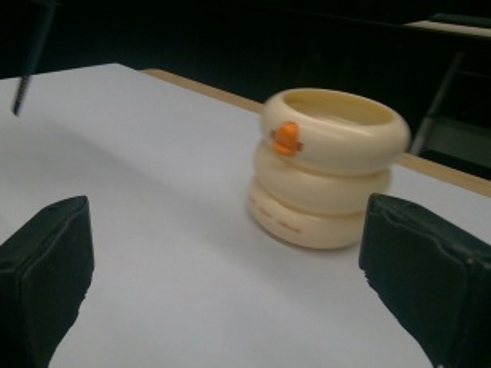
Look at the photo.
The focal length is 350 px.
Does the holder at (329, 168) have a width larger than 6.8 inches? no
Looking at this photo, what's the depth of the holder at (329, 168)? ~223 millimetres
